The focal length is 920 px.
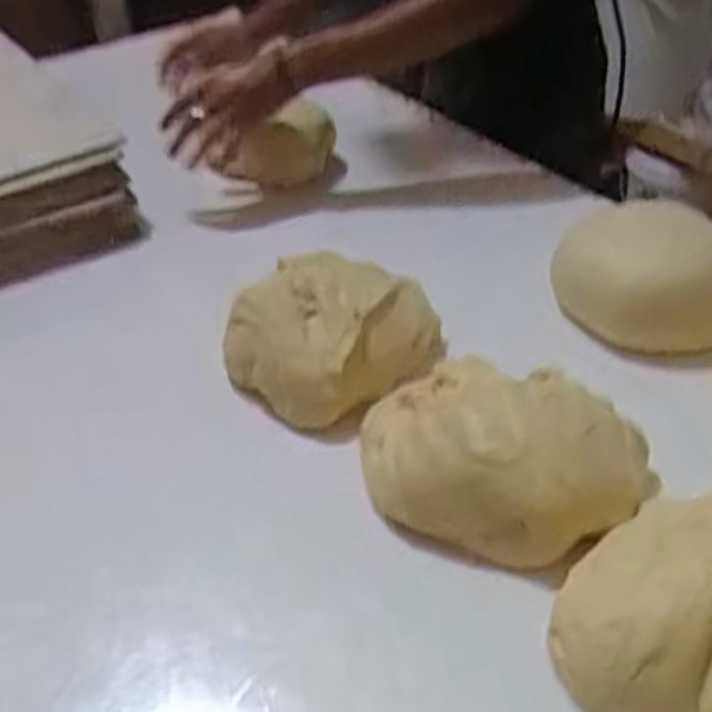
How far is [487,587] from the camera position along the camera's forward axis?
62.0 centimetres

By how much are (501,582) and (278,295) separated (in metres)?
0.30

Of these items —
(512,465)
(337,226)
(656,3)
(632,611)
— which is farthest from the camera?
(656,3)

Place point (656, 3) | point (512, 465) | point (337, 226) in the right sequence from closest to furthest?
point (512, 465) → point (337, 226) → point (656, 3)

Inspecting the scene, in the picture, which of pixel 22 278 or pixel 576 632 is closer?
pixel 576 632

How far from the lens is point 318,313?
0.77 m

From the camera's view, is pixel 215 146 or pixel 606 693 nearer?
pixel 606 693

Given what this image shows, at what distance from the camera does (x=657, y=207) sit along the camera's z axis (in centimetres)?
83.7

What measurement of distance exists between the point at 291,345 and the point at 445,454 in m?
0.20

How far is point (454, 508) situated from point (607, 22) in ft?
2.79

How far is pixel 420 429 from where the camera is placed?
25.67 inches

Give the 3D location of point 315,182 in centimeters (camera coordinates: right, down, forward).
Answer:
(-5.0, -21.2, 111.6)

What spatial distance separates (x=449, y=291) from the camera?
1157 millimetres

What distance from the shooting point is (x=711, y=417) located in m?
0.73

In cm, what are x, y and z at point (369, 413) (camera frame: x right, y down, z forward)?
(1.0, 4.5, 72.9)

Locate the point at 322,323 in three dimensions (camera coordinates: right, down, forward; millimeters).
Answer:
(-28, -27, 768)

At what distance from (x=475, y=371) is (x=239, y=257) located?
1.440 feet

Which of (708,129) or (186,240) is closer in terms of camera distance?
(186,240)

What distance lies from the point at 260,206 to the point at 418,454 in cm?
54.1

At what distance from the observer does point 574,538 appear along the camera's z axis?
61.0cm

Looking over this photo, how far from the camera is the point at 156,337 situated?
1.03m

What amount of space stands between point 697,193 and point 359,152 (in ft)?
4.89

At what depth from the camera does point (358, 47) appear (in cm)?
100.4
